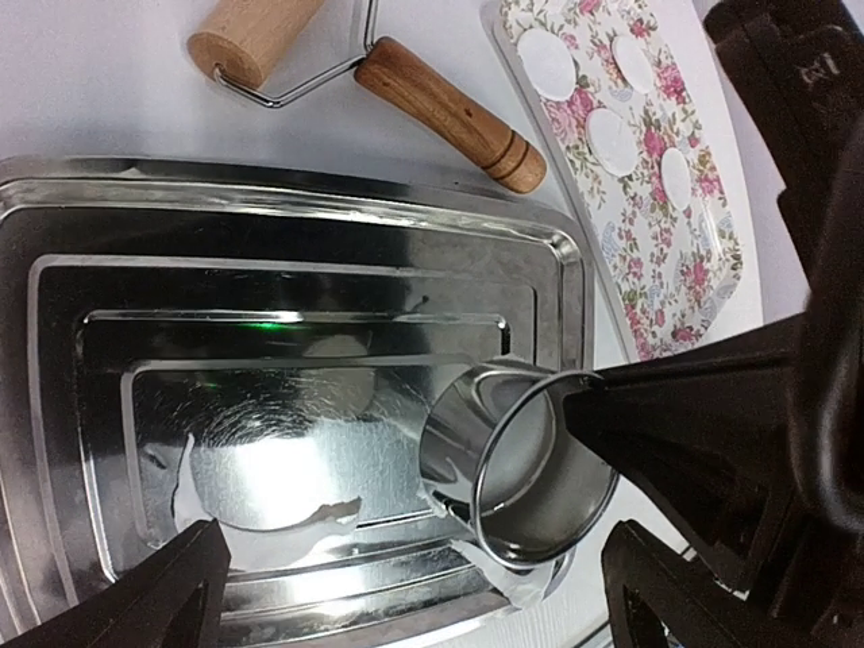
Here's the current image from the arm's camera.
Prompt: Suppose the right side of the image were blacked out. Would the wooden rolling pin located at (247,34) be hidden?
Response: no

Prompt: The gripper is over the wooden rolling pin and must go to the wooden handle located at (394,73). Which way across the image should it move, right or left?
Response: right

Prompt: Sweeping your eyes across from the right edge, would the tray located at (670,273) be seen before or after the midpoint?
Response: before

